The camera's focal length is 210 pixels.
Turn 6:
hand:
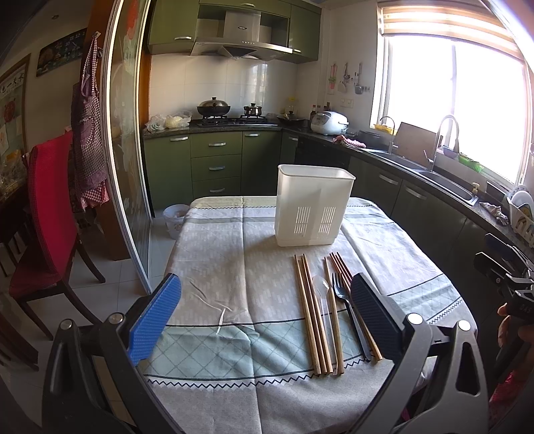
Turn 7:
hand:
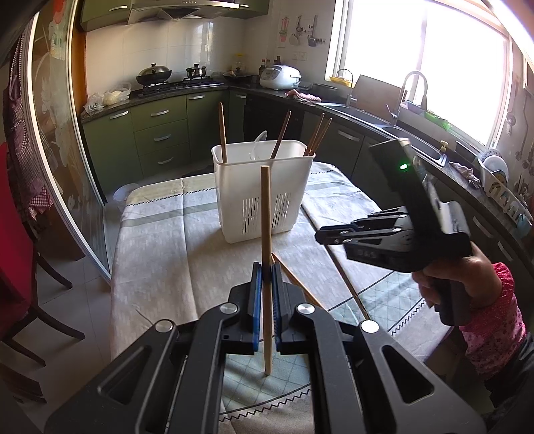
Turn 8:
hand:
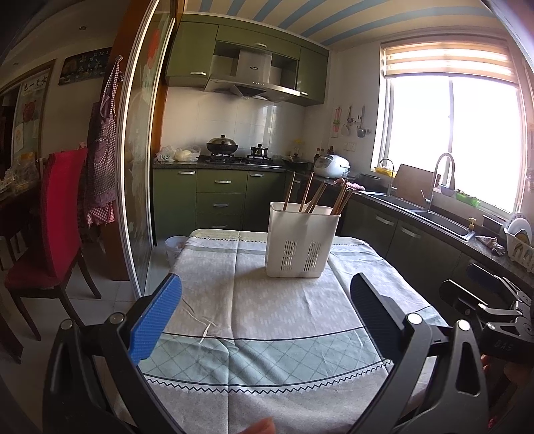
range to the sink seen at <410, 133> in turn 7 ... 972 millimeters.
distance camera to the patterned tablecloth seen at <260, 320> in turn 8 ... 319 millimeters.
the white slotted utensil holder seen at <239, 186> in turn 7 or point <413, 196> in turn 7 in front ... Point <413, 196> in turn 7.
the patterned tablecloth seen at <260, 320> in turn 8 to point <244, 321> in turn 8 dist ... 27 millimeters.
